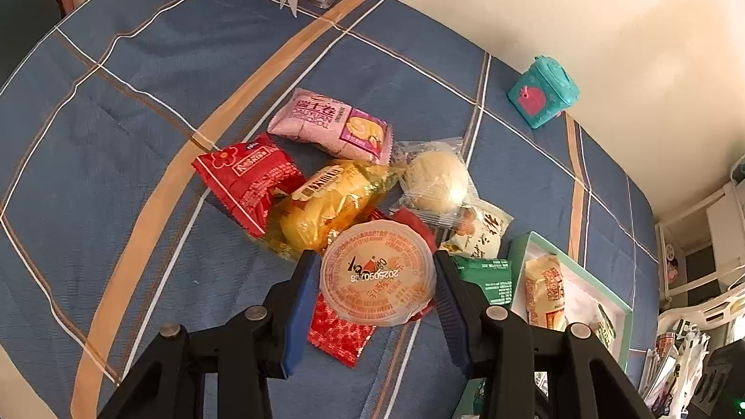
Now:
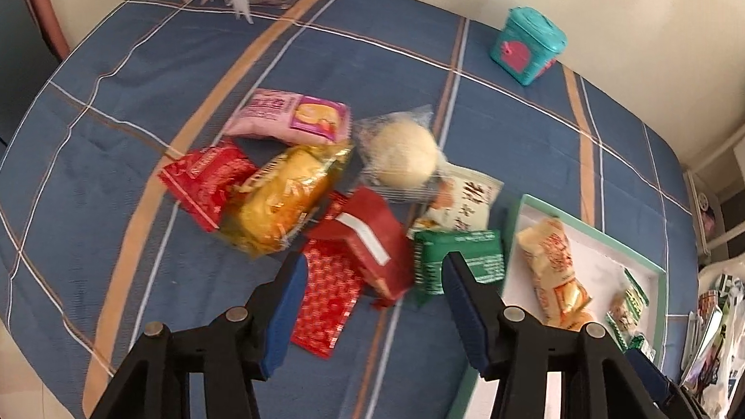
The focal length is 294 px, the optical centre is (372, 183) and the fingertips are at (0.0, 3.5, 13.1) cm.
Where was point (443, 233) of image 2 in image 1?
[469, 259]
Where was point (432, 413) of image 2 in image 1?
[438, 417]
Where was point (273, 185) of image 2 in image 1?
[330, 197]
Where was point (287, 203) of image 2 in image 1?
[339, 216]
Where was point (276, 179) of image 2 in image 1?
[334, 192]
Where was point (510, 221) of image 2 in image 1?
[516, 253]
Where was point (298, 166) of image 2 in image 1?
[352, 181]
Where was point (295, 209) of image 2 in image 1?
[344, 223]
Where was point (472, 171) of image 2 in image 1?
[489, 205]
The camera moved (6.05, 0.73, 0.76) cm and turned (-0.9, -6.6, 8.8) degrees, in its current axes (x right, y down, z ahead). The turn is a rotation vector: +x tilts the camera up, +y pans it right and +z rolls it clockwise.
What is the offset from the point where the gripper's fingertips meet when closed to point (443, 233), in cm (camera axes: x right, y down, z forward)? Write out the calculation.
Match in image 1: (469, 259)
Lens distortion: too large to triangulate
Depth ~ 19.4 cm
Right of the camera ~ 4.9 cm
Down from the camera ~ 3.4 cm
From the fingertips = (right, down, depth) - fingertips = (4.9, 3.4, 19.4) - (0.0, 3.5, 13.1) = (4.9, -0.1, 6.3) cm
Between the fingers? no
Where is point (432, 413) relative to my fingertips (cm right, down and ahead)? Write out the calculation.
Match in image 1: (438, 417)
Lens distortion: too large to triangulate
Depth ~ 17.2 cm
Right of the camera ~ 4.6 cm
Down from the camera ~ 17.7 cm
From the fingertips = (right, down, depth) - fingertips = (4.6, 17.7, 17.2) - (0.0, 3.5, 13.1) = (4.6, 14.2, 4.1) cm
Between the fingers? no
